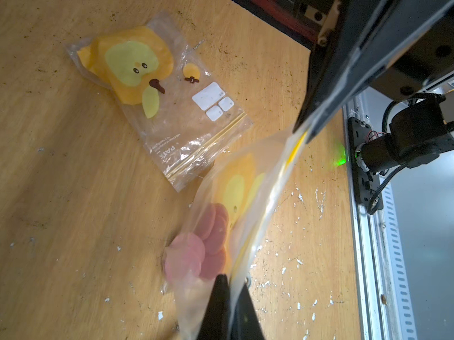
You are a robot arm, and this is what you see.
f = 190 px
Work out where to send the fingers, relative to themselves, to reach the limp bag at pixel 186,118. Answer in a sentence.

The fingertips will meet the limp bag at pixel 186,118 after a gripper-frame move of 6.1cm left, 2.7cm up and 23.6cm forward.

